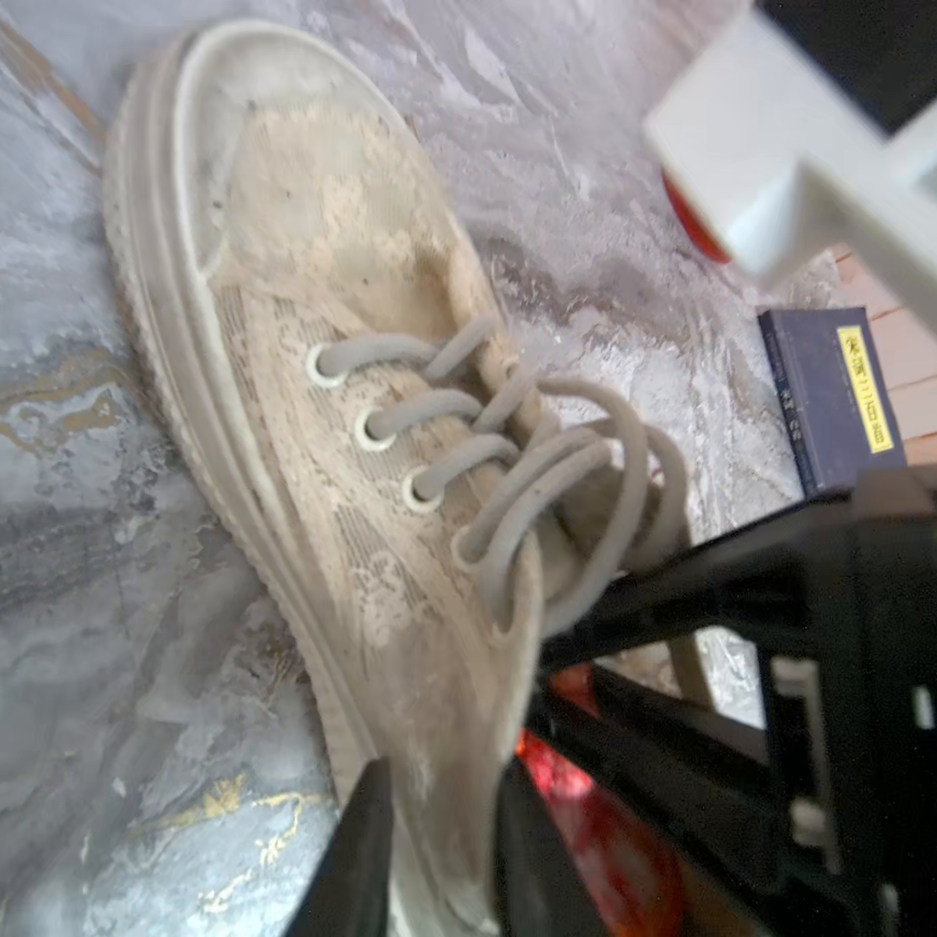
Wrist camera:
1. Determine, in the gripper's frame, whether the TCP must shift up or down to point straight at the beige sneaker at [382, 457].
up
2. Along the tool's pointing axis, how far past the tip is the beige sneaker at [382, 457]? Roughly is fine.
4 cm
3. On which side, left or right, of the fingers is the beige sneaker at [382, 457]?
left
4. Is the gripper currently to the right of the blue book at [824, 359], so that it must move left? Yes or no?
no
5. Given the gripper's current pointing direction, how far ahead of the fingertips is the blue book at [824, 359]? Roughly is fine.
30 cm
